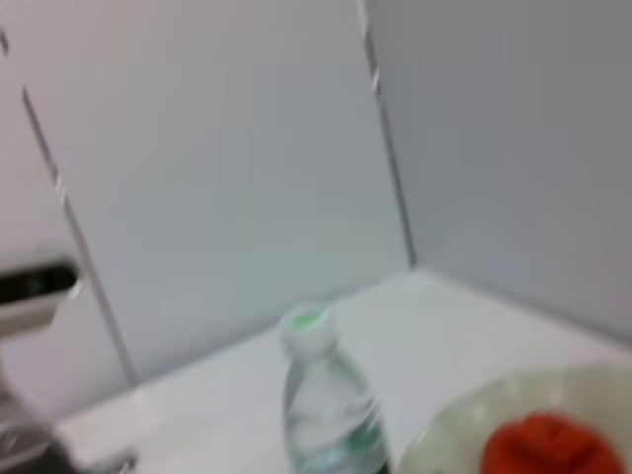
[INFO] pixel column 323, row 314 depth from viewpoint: 33.7 cm
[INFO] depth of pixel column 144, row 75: 66.3 cm
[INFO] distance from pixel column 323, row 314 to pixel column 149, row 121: 42.8 cm
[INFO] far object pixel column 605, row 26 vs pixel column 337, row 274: pixel column 337, row 274
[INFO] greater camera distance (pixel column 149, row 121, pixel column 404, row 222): pixel column 404, row 222
